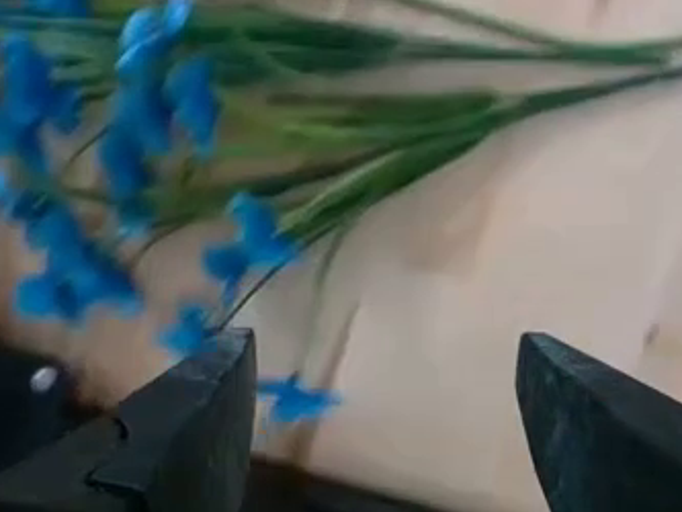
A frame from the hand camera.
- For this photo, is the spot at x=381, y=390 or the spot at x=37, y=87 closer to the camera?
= spot at x=37, y=87
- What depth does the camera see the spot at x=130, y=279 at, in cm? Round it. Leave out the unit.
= 30
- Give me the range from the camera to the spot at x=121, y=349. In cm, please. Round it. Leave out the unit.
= 31
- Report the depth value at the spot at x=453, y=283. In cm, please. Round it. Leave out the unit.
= 30
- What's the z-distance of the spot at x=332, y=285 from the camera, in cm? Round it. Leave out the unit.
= 30
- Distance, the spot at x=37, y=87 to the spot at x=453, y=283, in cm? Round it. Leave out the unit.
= 19
